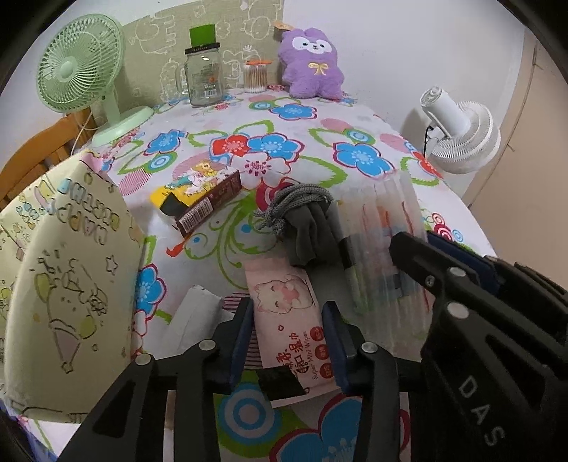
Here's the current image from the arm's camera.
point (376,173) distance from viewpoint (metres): 0.226
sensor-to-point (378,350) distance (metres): 0.071
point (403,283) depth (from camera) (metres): 0.110
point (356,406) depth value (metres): 0.101
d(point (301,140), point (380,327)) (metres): 0.239
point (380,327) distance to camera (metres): 0.118
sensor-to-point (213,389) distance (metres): 0.063
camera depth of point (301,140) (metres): 0.261
